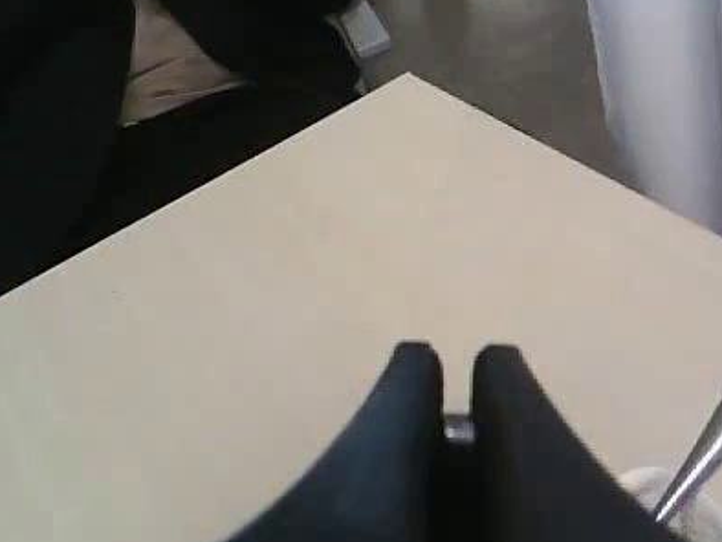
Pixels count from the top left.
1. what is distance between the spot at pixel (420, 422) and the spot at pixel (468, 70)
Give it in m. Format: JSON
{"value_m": 2.270}
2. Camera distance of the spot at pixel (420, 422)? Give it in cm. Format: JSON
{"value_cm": 9.5}
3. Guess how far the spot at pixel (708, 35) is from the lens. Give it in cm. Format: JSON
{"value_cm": 87.8}
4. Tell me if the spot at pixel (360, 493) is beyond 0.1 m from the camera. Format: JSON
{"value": false}
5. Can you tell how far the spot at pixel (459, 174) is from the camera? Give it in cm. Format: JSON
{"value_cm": 68.3}
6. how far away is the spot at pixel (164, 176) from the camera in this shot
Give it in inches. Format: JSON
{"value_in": 41.0}
